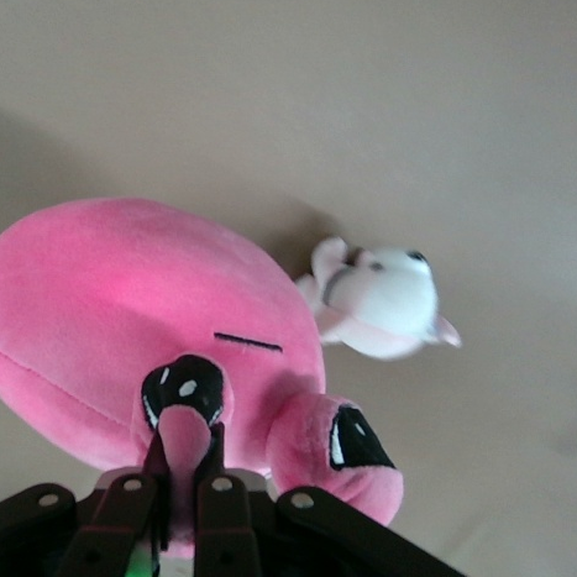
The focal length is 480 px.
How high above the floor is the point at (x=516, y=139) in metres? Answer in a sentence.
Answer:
Its height is 0.000 m.
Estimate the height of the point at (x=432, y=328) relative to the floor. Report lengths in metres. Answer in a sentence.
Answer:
It's 0.151 m up.
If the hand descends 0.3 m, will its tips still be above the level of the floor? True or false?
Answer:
True.
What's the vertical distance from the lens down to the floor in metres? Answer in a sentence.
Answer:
It's 0.510 m up.
